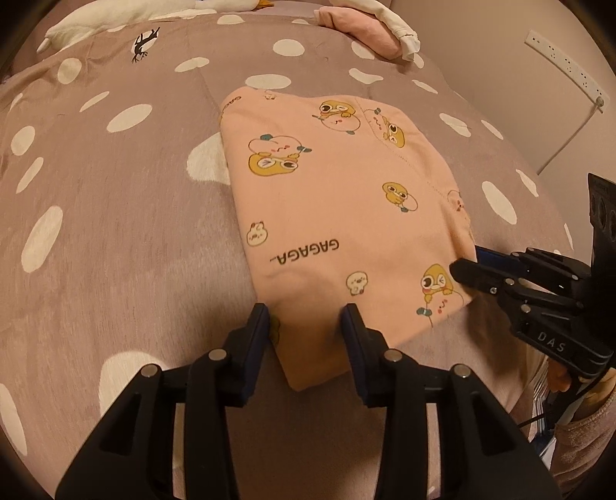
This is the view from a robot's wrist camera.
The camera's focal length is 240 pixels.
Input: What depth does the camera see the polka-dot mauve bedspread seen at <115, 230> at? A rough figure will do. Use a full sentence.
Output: Seen from the camera, the polka-dot mauve bedspread seen at <115, 230> lies at a depth of 13 centimetres.
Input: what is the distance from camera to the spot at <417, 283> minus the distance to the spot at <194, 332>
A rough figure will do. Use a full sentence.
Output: Measured from the camera, the spot at <417, 283> sits behind the spot at <194, 332> by 3 centimetres.
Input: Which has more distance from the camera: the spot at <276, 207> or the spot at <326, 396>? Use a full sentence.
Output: Between the spot at <326, 396> and the spot at <276, 207>, the one lying at greater depth is the spot at <276, 207>.
